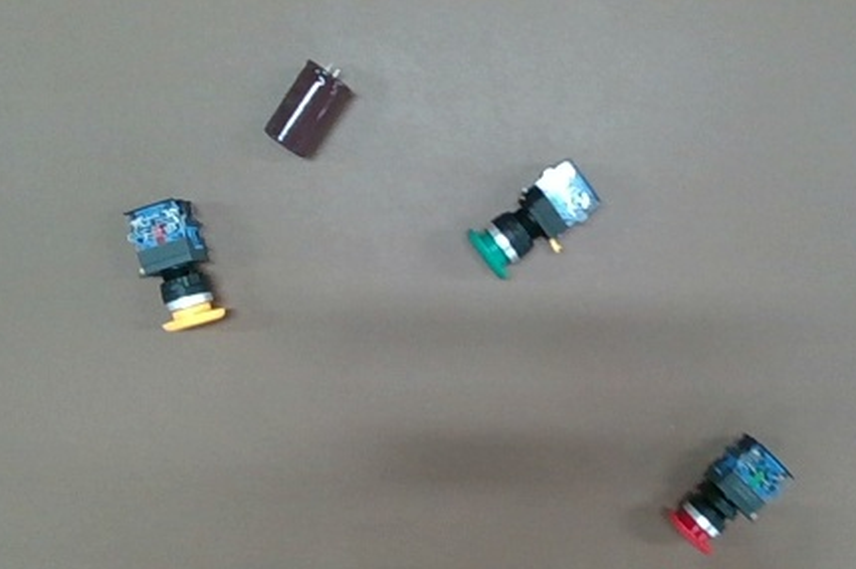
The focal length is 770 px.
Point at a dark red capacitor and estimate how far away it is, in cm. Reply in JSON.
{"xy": [317, 98], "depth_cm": 45.7}
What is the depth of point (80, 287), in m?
0.51
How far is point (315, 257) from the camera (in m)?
0.50
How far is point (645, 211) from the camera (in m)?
0.49
